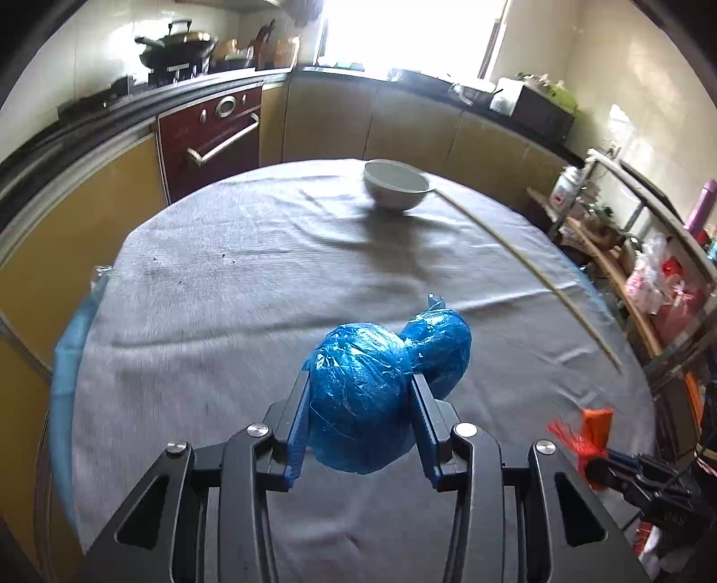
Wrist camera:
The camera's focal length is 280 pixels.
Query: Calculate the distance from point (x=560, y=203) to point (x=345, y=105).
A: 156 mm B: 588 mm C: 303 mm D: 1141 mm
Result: D
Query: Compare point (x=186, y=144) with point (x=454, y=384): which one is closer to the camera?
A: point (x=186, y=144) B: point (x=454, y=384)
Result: B
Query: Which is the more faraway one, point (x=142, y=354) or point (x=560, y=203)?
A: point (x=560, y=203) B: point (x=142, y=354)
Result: A
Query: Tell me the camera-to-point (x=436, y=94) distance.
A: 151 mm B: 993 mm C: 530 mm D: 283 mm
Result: B
